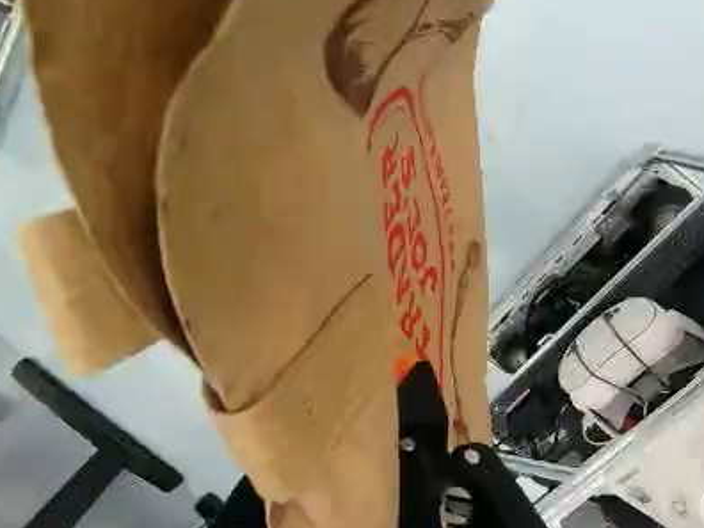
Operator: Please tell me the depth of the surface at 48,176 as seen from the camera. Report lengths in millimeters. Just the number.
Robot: 1059
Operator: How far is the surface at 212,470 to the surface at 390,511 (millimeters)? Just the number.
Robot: 1414
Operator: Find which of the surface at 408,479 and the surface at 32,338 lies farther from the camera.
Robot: surface at 32,338
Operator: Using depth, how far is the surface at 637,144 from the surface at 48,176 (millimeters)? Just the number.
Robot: 1319
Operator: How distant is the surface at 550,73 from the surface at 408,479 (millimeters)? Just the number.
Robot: 901
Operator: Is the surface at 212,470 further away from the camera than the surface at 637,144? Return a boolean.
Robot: true
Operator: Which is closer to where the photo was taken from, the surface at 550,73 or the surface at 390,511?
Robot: surface at 390,511
